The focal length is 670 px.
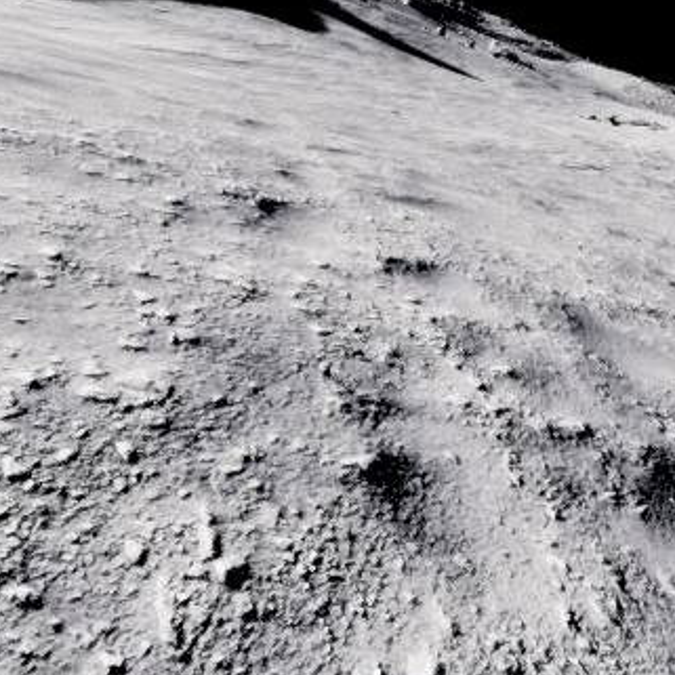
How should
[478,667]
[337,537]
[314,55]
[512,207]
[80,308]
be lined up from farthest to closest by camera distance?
[314,55]
[512,207]
[80,308]
[337,537]
[478,667]

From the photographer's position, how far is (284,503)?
6.03ft

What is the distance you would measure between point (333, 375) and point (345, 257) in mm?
1547

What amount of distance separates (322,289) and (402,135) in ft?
33.4

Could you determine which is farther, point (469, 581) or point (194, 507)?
point (469, 581)

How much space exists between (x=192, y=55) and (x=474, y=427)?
22.7 m

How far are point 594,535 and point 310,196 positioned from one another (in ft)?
11.8

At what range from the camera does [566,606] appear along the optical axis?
6.25 ft

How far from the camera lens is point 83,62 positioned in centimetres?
926

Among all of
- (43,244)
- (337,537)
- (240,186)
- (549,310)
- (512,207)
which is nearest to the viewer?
(337,537)

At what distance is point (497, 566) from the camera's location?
195 centimetres

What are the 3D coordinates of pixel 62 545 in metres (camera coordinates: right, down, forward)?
(-0.56, 0.41, 1.45)

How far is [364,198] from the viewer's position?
5.81m

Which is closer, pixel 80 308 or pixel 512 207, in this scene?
pixel 80 308

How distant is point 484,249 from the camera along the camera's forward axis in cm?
544

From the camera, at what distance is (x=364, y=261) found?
4.03m

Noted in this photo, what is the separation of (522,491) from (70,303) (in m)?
1.64

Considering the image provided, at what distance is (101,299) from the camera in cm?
241

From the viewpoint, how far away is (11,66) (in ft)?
19.6

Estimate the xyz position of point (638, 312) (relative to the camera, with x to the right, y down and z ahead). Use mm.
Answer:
(2303, -231, 5247)

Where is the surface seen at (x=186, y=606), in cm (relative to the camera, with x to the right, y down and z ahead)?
(-30, 52, 145)

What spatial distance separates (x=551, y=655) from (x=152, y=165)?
372cm

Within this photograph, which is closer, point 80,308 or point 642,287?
point 80,308
